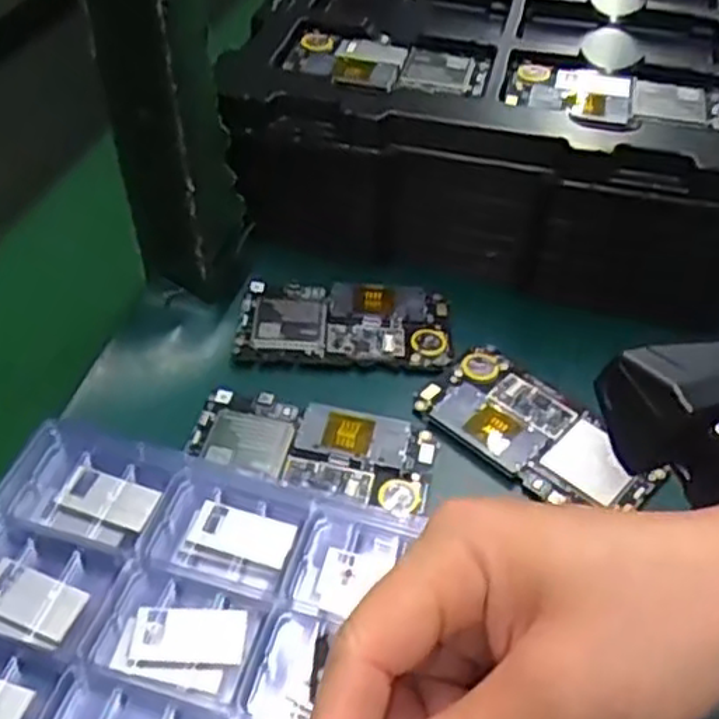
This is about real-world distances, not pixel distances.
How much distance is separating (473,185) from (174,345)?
195 mm

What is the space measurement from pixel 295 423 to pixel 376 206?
0.488ft

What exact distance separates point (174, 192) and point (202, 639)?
0.229 m

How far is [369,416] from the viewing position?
17.23 inches

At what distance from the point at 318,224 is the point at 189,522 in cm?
21.7

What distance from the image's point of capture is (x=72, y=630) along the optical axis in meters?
0.324

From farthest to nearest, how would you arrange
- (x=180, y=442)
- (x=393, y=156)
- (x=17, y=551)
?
(x=393, y=156) → (x=180, y=442) → (x=17, y=551)

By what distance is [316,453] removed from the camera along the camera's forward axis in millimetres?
420

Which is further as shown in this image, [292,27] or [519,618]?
[292,27]

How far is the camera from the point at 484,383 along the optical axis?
46.5 centimetres

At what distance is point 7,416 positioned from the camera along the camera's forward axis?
1.941ft

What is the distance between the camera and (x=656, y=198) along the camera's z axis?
445 millimetres

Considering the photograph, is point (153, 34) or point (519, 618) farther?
point (153, 34)

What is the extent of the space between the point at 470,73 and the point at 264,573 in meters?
0.330

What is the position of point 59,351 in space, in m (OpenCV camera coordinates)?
(-0.208, -0.006, 0.567)

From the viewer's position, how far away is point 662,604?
18.1cm

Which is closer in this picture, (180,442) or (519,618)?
(519,618)

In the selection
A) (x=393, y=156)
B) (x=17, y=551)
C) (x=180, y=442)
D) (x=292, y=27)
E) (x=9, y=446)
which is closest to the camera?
(x=17, y=551)

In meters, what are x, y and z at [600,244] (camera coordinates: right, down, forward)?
(0.139, -0.066, 0.474)

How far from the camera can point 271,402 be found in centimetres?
44.5

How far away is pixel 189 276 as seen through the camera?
0.474m

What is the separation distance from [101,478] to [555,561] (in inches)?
9.50

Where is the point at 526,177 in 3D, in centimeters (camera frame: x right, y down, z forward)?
(9.4, -10.3, 46.3)
